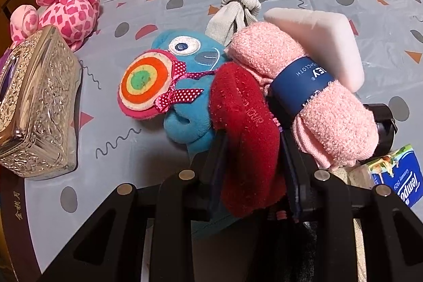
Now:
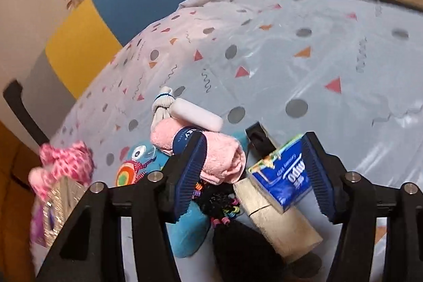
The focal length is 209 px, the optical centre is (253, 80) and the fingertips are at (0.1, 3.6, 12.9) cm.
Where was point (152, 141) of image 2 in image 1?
[239, 46]
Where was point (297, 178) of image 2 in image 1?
[405, 200]
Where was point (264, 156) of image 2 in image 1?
[383, 154]
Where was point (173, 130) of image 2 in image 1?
[289, 51]
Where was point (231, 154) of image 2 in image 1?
[375, 142]
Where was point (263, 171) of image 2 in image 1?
[383, 176]
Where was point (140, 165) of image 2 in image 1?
[184, 69]
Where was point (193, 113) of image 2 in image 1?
[345, 45]
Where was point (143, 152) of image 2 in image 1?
[194, 50]
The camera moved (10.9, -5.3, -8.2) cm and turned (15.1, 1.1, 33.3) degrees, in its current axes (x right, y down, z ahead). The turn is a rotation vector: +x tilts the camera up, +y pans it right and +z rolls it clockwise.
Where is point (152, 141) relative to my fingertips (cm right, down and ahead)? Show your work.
Same point in image 1: (239, 46)
Lens distortion: too large to triangulate
Depth: about 22.6 cm
Right of the camera: about -12.3 cm
Down from the camera: about 7.4 cm
From the fingertips = (right, down, depth) - fingertips = (-12.3, 7.4, 22.6) - (0.1, 3.6, 12.9) = (-12.4, 3.8, 9.7) cm
Would the fingertips close on that exact spot? no
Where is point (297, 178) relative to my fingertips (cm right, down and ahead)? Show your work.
Same point in image 1: (405, 200)
Lens distortion: too large to triangulate
Depth: about 17.2 cm
Right of the camera: about 4.0 cm
Down from the camera: about 9.0 cm
From the fingertips = (right, down, depth) - fingertips = (4.0, 9.0, 17.2) - (0.1, 3.6, 12.9) = (3.9, 5.4, 4.3) cm
Would the fingertips close on that exact spot? no
